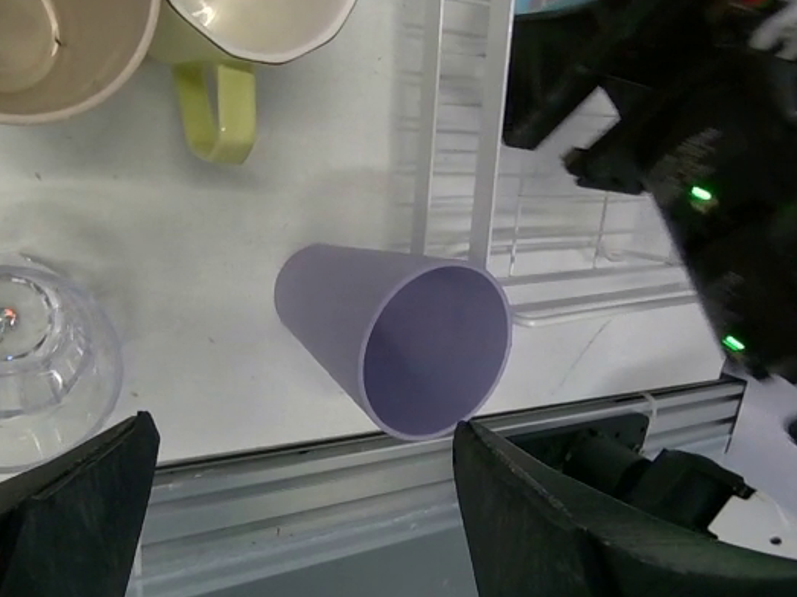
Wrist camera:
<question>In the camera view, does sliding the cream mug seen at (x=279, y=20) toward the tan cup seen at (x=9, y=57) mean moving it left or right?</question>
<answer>Left.</answer>
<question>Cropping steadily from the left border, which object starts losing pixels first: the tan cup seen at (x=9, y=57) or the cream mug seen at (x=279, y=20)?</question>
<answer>The tan cup.</answer>
